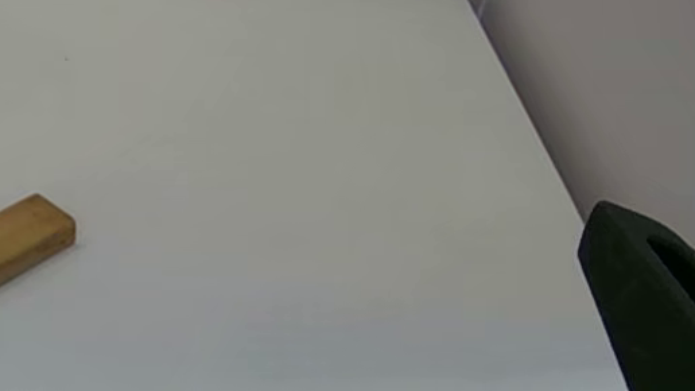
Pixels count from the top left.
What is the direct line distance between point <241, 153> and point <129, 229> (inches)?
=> roughly 4 inches
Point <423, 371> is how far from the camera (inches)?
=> roughly 15 inches
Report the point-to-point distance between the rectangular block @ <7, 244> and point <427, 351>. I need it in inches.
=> roughly 8 inches
